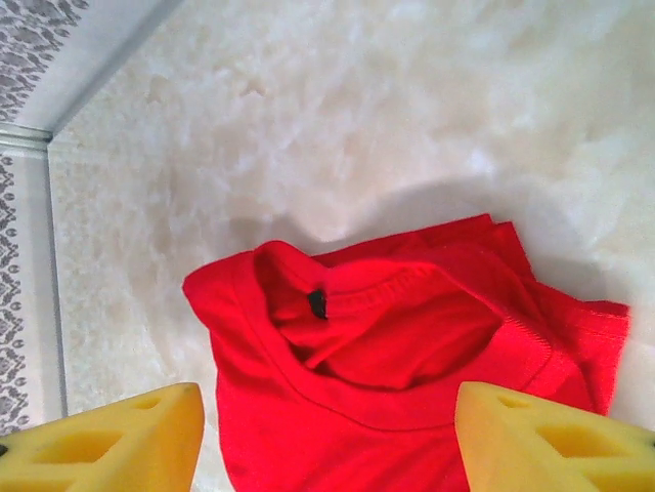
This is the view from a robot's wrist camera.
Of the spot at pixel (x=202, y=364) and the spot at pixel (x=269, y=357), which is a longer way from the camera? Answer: The spot at pixel (x=202, y=364).
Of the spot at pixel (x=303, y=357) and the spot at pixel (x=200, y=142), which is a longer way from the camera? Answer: The spot at pixel (x=200, y=142).
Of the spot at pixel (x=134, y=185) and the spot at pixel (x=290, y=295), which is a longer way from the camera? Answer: The spot at pixel (x=134, y=185).
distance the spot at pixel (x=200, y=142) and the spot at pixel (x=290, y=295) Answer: About 172 mm.
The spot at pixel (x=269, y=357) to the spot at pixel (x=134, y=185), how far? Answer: About 284 mm.
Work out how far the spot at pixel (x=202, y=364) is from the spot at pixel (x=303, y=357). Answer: About 155 mm.
